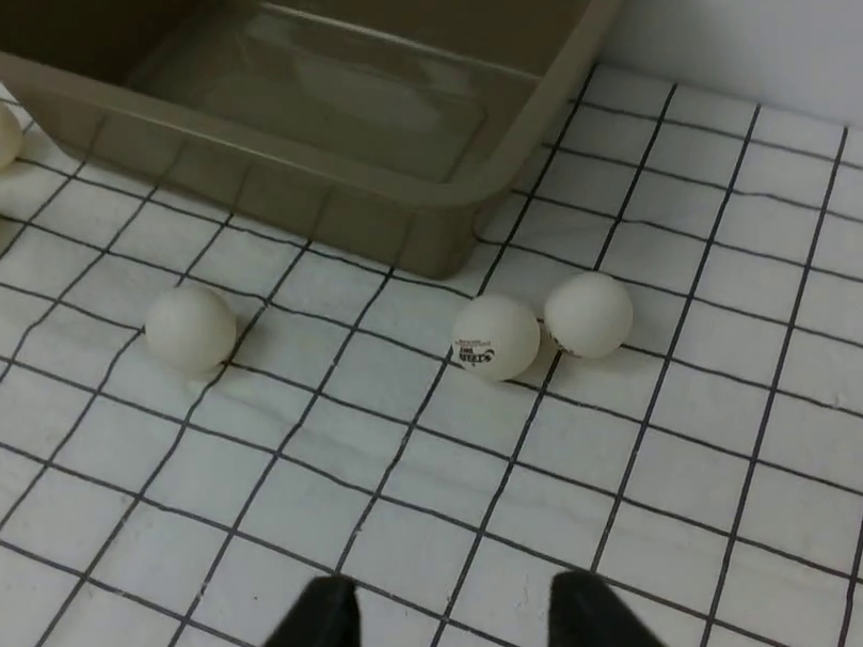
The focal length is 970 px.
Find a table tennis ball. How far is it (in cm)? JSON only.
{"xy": [494, 334], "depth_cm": 42.0}
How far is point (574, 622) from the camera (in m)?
0.10
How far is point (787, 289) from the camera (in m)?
0.47
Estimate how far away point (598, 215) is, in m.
0.51
